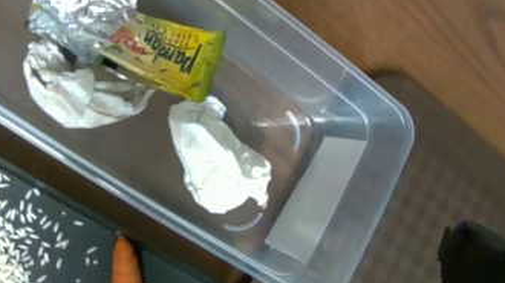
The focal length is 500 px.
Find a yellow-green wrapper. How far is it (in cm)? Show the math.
Pixel: (167, 51)
Edge pixels: (115, 34), (216, 69)
Size in the image = sqrt((216 - 115)**2 + (69 - 34)**2) = 107 px
True size ~ 6.8 cm
Depth = focal length * true size / size in the image = 500 * 6.8 / 107 = 31.8 cm
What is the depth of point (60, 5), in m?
0.312
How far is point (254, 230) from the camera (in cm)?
37.0
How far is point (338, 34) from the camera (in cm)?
41.4
